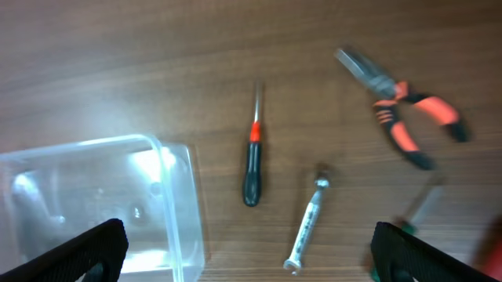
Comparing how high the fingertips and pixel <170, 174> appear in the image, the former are lower.
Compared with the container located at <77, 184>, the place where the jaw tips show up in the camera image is lower.
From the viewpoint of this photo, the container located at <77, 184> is 35.1 cm away.
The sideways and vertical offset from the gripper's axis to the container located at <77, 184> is 24.0 cm left and 13.1 cm down.
